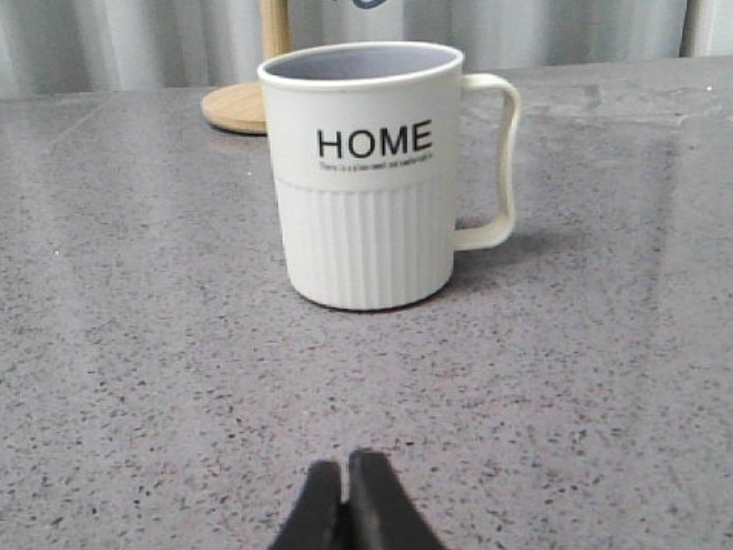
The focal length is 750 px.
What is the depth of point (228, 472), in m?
0.236
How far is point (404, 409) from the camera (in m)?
0.260
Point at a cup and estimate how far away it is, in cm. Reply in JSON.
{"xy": [375, 174], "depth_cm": 29.0}
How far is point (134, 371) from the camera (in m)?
0.292
